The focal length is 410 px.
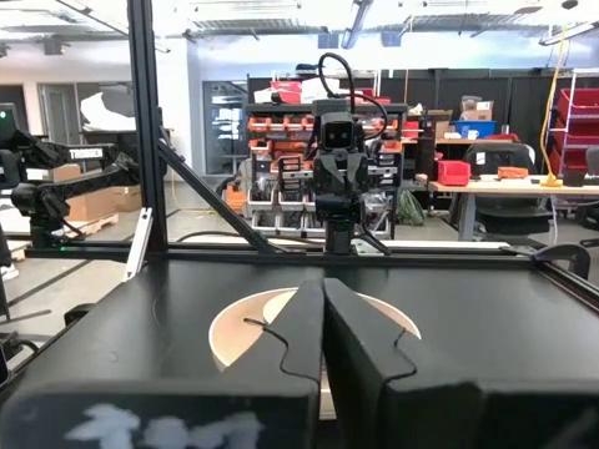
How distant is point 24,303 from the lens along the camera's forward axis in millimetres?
2266

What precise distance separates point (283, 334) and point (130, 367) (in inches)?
16.36

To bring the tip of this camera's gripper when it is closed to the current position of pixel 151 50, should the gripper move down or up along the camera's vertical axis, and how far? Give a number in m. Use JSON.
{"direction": "up", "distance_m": 0.322}

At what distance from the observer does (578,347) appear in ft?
1.59

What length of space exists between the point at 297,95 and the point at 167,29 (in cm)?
310.2

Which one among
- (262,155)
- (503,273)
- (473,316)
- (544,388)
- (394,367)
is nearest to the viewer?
(544,388)

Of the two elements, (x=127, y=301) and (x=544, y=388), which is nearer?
(x=544, y=388)

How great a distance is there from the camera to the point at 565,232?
3.28 meters

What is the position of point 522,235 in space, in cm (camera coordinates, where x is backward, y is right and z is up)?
(-260.1, 139.7, -6.7)

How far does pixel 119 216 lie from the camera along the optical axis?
3.70 metres

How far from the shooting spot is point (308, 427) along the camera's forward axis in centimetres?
3.6

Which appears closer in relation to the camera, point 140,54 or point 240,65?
point 140,54

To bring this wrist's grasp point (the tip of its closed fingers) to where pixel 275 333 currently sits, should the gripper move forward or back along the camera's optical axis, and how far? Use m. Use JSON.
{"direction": "back", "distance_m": 0.038}

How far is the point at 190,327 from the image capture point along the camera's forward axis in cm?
51.2

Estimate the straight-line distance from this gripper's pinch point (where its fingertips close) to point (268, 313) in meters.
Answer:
0.33

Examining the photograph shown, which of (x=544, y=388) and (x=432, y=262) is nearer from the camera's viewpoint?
(x=544, y=388)

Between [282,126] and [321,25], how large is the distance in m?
2.93

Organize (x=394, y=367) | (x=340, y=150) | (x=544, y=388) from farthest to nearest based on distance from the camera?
(x=340, y=150)
(x=394, y=367)
(x=544, y=388)

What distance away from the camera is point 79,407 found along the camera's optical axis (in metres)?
0.03

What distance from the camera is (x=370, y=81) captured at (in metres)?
4.10

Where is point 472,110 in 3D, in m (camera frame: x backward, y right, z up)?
(-3.664, 1.532, 1.017)

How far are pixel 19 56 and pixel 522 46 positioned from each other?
5.54m

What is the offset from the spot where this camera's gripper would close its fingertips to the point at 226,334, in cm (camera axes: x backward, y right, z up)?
(-31.2, -8.2, -9.8)

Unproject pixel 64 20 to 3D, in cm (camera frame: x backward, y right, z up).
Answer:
(-433.6, -263.0, 227.9)

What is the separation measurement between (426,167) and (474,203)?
399mm

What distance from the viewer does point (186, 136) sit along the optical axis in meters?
4.71

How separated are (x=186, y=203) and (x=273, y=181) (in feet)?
4.33
